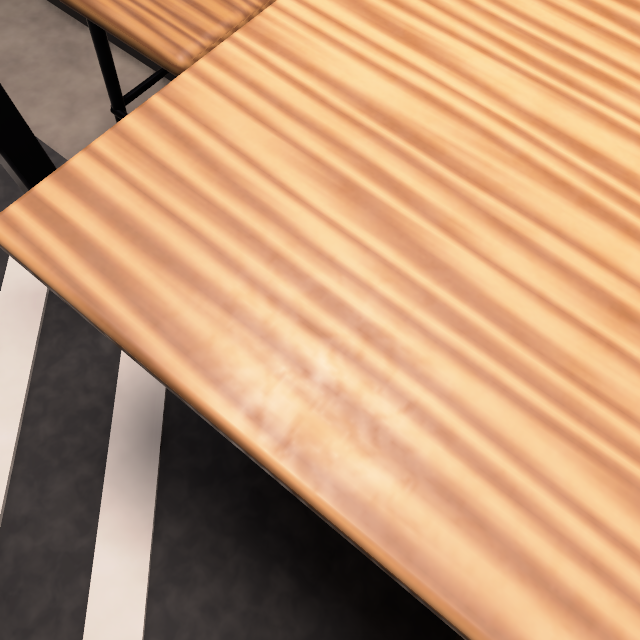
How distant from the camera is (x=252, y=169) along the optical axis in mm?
579

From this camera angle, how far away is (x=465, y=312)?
1.690ft

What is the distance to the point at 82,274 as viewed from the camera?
0.52 metres

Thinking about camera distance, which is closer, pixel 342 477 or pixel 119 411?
pixel 342 477

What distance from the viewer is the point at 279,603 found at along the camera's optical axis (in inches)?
42.05

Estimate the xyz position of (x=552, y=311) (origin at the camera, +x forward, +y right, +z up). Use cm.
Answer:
(51.9, 24.2, 0.9)

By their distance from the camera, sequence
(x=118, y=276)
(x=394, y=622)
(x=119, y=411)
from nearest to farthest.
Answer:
(x=118, y=276) → (x=394, y=622) → (x=119, y=411)

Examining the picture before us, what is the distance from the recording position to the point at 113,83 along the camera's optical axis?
3.792 ft

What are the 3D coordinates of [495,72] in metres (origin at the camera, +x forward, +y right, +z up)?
(0.658, 0.232, 0.327)

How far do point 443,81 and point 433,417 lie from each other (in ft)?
1.46

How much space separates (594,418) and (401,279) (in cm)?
22.9

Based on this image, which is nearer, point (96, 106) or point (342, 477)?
point (342, 477)

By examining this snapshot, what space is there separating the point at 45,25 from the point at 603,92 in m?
1.91

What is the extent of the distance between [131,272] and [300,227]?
0.18 meters

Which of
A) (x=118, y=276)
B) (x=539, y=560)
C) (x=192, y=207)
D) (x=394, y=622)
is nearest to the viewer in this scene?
(x=539, y=560)

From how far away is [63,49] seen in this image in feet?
5.69

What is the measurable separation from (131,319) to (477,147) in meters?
0.45

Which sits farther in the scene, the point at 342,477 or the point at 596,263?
the point at 596,263

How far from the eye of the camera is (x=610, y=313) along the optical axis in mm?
521

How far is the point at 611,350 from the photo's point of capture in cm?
50.4

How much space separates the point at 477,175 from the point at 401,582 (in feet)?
1.45

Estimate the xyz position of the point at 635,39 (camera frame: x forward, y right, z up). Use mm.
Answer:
(695, 440, 392)

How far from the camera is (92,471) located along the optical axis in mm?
1161
